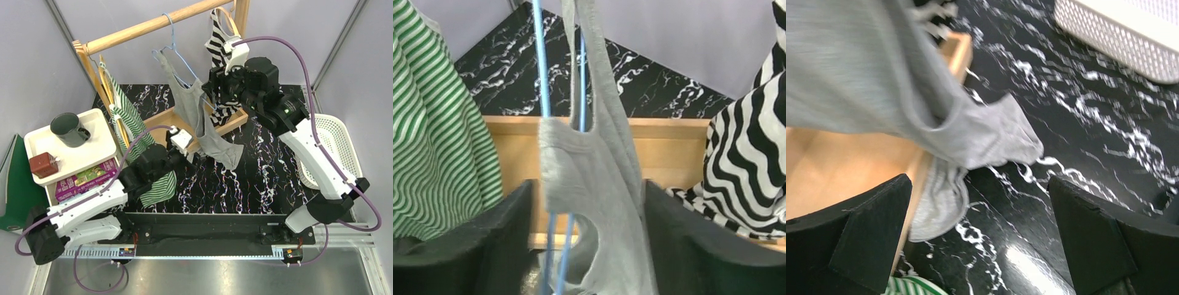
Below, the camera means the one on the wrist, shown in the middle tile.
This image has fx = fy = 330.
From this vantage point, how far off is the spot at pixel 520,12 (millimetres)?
862 millimetres
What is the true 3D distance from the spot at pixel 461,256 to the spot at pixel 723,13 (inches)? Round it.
23 inches
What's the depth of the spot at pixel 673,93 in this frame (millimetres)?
698 millimetres
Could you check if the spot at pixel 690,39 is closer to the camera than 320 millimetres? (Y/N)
N
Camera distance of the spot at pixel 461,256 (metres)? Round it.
0.07 metres
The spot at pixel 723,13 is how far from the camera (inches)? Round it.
22 inches
